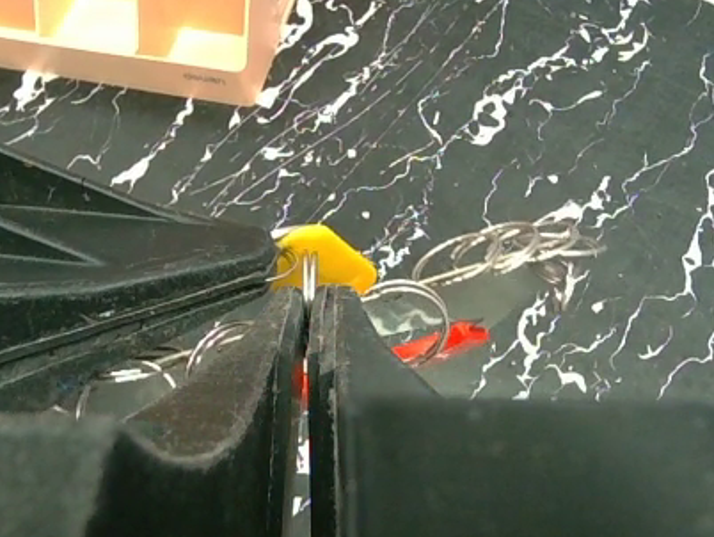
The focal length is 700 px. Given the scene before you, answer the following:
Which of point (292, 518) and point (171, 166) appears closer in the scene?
point (292, 518)

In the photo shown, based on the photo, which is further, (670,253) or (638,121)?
(638,121)

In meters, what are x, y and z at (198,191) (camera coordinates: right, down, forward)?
(-0.110, -0.054, 0.480)

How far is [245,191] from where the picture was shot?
1.563 ft

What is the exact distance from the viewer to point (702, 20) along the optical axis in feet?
1.64

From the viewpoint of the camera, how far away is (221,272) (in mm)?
147

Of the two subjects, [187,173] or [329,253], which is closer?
[329,253]

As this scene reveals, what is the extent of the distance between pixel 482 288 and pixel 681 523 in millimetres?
408

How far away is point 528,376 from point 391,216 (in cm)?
13.2

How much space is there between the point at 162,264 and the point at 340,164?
1.128 ft

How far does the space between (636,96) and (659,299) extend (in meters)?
0.15

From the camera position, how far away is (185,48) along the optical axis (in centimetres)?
52.4

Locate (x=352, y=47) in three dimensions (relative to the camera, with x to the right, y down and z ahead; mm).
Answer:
(-3, -167, 517)

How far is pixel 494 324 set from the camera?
1.399 feet

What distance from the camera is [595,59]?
19.44 inches

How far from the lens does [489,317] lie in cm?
42.8

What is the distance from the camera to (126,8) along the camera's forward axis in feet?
1.70
